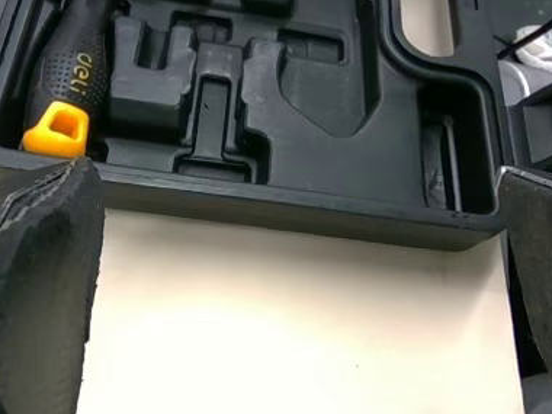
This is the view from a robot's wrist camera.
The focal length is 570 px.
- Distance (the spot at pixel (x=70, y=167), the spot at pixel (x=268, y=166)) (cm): 11.4
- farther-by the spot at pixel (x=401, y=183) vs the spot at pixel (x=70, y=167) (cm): 11.2
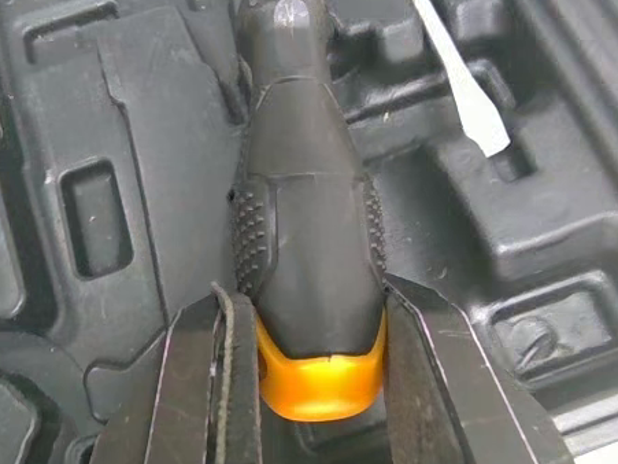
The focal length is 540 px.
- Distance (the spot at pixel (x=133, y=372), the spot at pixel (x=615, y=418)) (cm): 9.4
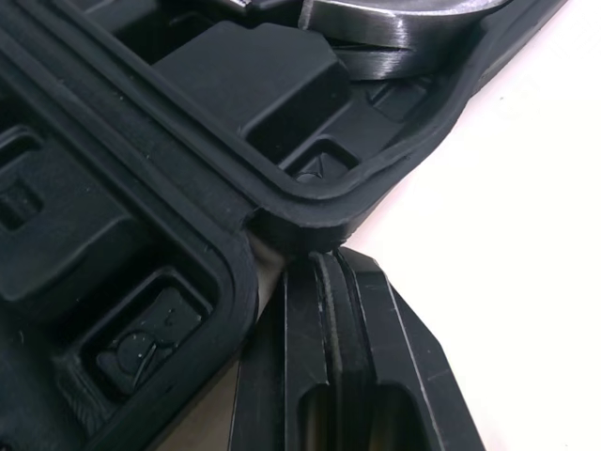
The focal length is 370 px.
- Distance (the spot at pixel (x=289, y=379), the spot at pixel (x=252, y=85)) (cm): 6.4
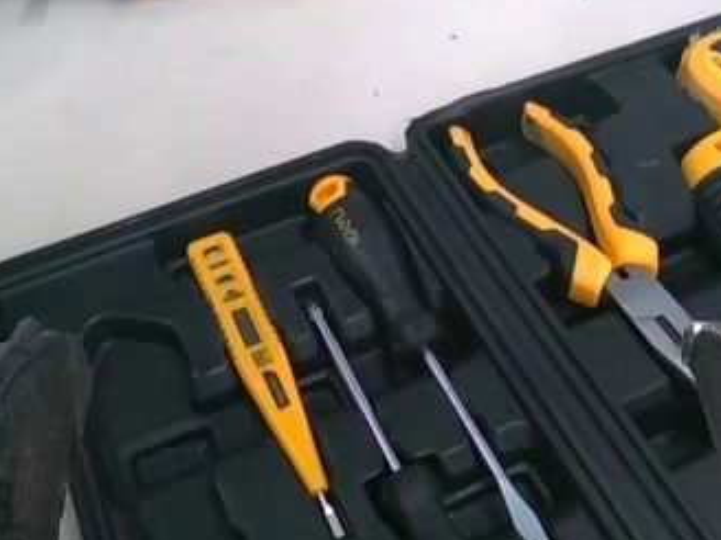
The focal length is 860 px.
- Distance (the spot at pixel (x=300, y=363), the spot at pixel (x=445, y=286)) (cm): 5.5
